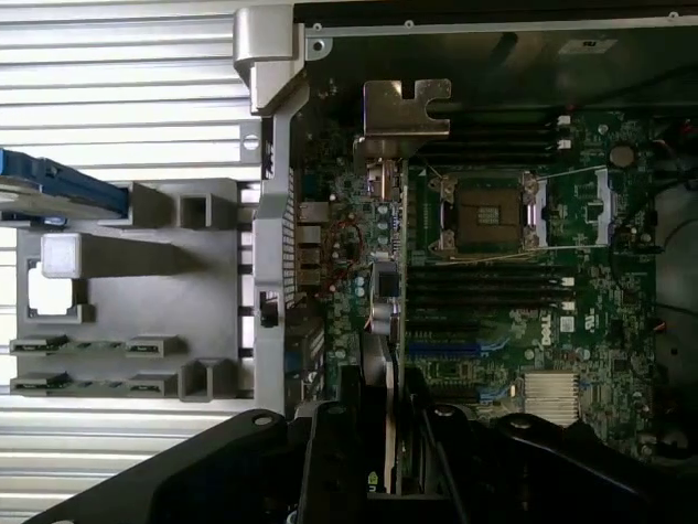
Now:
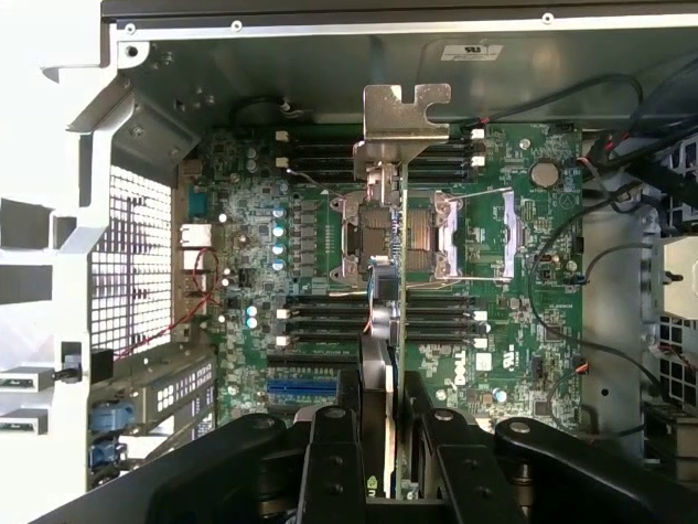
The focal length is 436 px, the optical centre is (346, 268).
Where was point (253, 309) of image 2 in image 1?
[360, 279]
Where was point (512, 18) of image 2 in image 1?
[642, 16]
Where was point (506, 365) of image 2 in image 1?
[588, 327]
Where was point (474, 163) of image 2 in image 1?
[561, 146]
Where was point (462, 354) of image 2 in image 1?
[548, 318]
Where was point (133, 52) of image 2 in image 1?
[318, 47]
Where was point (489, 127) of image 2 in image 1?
[574, 114]
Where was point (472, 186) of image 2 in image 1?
[554, 168]
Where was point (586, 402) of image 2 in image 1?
[657, 360]
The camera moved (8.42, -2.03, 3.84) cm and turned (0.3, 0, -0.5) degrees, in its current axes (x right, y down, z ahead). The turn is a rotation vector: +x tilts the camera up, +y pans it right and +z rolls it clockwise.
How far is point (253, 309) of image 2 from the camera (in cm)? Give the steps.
Match in image 1: (360, 279)
Lens distortion: small
With the camera's turn undone = (360, 279) rotated by (-0.3, 0, 0.5) degrees = (360, 281)
Shift in x = 360 - 253 = 107 px
Pixels from centre = 360 - 346 = 14 px
Depth = (focal length × move right - pixels from centre × move ahead) / shift = (436 × 8.42 - 14 × 3.84) / 107 = (3671.12 - 53.76) / 107 = 3617.36 / 107 = 33.8 cm
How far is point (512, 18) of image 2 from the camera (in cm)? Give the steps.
Match in image 1: (642, 16)
Lens distortion: small
With the camera's turn undone = (642, 16) rotated by (-0.3, 0, 0.5) degrees = (643, 22)
Shift in x = 643 - 512 = 131 px
Pixels from centre = 643 - 346 = 297 px
Depth = (focal length × move right - pixels from centre × move ahead) / shift = (436 × 8.42 - 297 × 3.84) / 131 = (3671.12 - 1140.48) / 131 = 2530.64 / 131 = 19.3 cm
